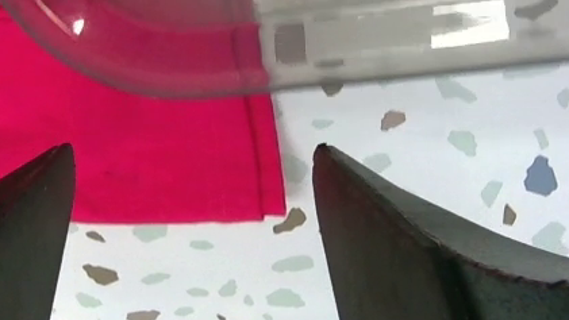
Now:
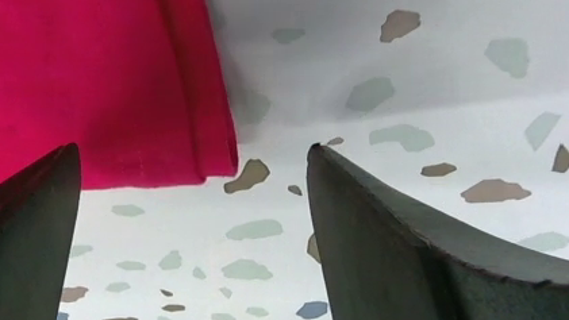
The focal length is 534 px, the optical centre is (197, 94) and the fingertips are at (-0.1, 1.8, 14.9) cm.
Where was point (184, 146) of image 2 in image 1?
[252, 192]
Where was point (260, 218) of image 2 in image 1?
[297, 254]
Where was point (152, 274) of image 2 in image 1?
[212, 300]
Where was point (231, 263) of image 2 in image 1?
[274, 292]
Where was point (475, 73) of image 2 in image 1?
[442, 153]
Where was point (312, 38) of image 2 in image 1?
[338, 126]
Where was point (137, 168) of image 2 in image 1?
[218, 207]
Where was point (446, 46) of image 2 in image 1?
[422, 134]
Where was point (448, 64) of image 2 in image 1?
[424, 145]
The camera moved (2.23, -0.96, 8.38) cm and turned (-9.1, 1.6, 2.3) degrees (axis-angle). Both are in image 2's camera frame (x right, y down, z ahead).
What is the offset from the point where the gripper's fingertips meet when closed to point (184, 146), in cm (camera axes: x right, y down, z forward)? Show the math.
In image 1: (252, 192)
Lens distortion: small
With the camera's turn undone = (252, 192) rotated by (9.1, -1.6, -2.3) degrees = (238, 104)
Disparity in x = 238 - 184 = 54 px
Pixels from centre = 238 - 197 = 41 px
Depth = (focal length × move right - pixels from centre × move ahead) / disparity = (534 × 2.23 - 41 × 8.38) / 54 = (1190.82 - 343.58) / 54 = 847.24 / 54 = 15.7 cm
Right of the camera = (x - centre x) × depth / focal length = (184 - 197) × 15.7 / 534 = -0.4 cm
Down from the camera = (y - centre y) × depth / focal length = (146 - 94) × 15.7 / 534 = 1.5 cm
From the fingertips = (right, down, depth) - fingertips = (-0.4, 1.5, 15.7) - (-0.1, 1.8, 14.9) = (-0.3, -0.3, 0.8) cm
Between the fingers? maybe
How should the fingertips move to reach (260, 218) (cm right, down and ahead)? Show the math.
In image 1: (297, 254)
Lens distortion: small
With the camera's turn undone = (297, 254) rotated by (9.1, -1.6, -2.3) degrees = (283, 161)
Disparity in y = 161 - 218 = -57 px
Pixels from centre = 161 - 94 = 67 px
Depth = (focal length × move down - pixels from centre × move ahead) / disparity = (534 × (-0.96) - 67 × 8.38) / (-57) = (-512.64 - 561.46) / (-57) = -1074.1 / (-57) = 18.8 cm
Right of the camera = (x - centre x) × depth / focal length = (260 - 197) × 18.8 / 534 = 2.2 cm
Down from the camera = (y - centre y) × depth / focal length = (218 - 94) × 18.8 / 534 = 4.4 cm
From the fingertips = (right, down, depth) - fingertips = (2.2, 4.4, 18.8) - (-0.1, 1.8, 14.9) = (2.3, 2.6, 3.9) cm
Between the fingers? no
